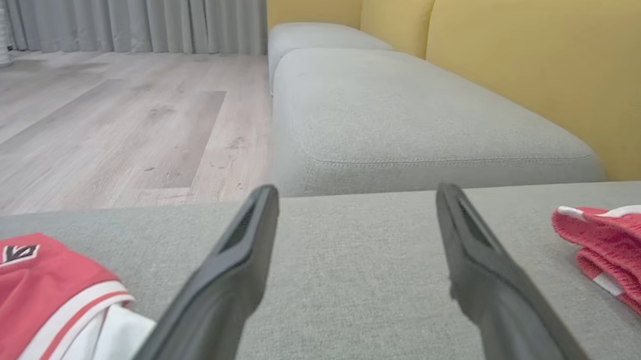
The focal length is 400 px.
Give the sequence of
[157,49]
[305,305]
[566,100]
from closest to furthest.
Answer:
[305,305]
[566,100]
[157,49]

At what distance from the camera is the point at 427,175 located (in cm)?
59.8

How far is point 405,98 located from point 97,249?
63.0 cm

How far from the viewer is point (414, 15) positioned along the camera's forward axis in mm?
1662

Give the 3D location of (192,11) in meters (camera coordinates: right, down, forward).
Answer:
(-1.070, -1.416, 3.355)

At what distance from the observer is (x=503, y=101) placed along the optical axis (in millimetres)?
863

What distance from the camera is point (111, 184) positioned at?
4.060ft

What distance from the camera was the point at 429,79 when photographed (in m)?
0.990

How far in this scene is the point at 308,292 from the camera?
0.265 meters

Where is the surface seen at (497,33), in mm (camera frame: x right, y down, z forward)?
(500, -416, 1068)

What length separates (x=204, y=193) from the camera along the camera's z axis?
1196 millimetres

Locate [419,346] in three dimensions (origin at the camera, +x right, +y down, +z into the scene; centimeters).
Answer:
(5.6, 9.4, 22.2)

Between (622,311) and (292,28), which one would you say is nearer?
(622,311)

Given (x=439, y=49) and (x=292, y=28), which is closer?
(x=439, y=49)

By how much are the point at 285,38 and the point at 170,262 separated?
1.794 m

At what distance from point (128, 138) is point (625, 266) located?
5.410 ft

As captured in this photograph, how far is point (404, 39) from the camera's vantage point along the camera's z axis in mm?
1779

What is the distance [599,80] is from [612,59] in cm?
4.4

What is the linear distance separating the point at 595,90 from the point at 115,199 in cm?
121.6

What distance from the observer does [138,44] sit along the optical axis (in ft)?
11.182

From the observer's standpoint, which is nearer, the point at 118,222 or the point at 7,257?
the point at 7,257

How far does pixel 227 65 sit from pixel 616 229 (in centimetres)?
305.6

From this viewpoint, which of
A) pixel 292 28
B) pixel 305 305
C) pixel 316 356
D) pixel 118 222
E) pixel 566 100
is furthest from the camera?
pixel 292 28
